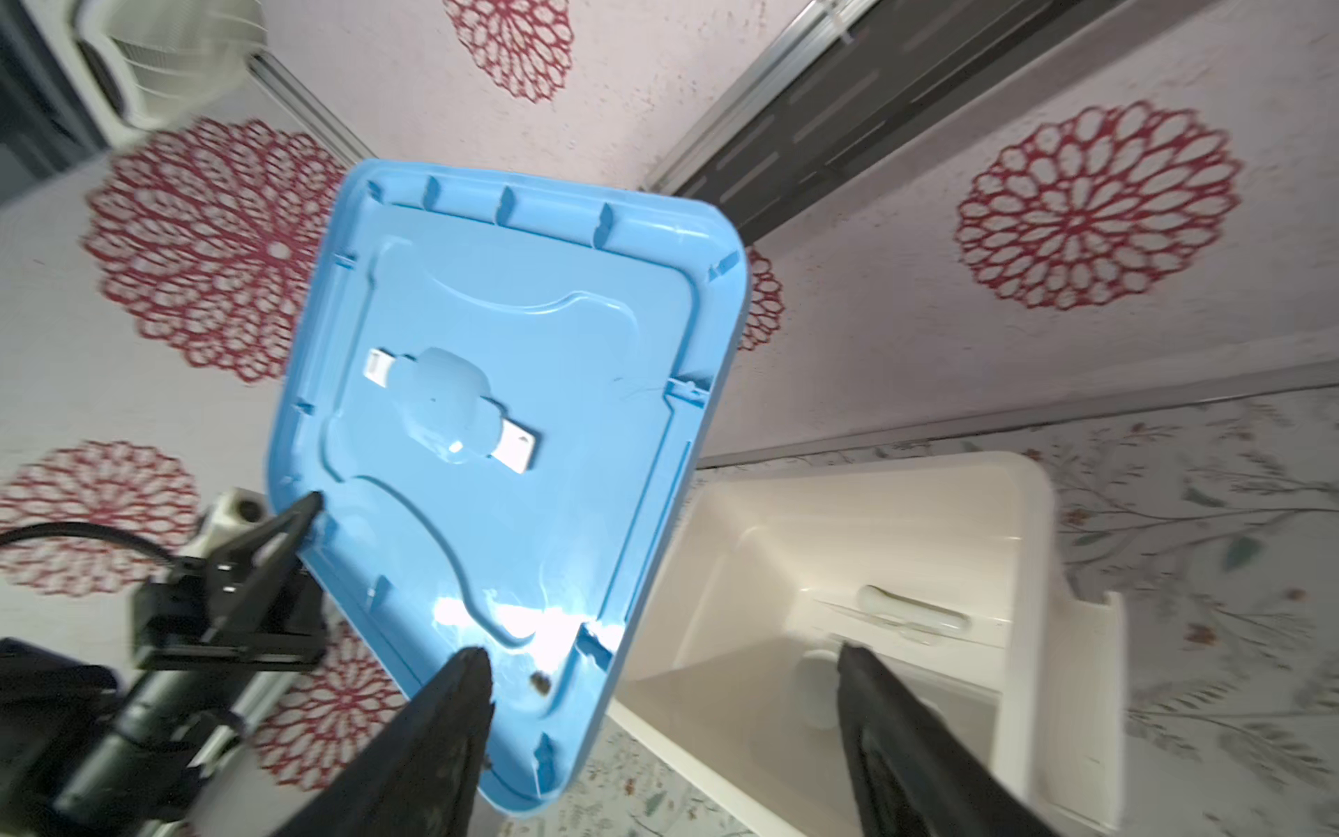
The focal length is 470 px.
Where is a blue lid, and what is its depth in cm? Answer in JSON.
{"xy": [537, 309], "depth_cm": 23.0}
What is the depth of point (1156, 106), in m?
0.317
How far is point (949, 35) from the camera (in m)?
0.277
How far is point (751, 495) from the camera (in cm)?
48.0
